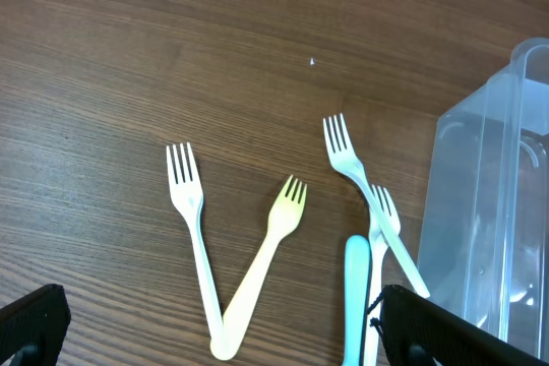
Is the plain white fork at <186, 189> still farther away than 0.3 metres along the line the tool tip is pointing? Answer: No.
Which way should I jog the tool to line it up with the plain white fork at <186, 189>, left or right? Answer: Confirmed: left.
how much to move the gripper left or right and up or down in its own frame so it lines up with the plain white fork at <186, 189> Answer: Go 0.033 metres left and 0.053 metres down.
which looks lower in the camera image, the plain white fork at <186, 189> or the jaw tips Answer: The jaw tips are lower in the camera image.
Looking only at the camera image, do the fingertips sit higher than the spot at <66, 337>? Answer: Yes.
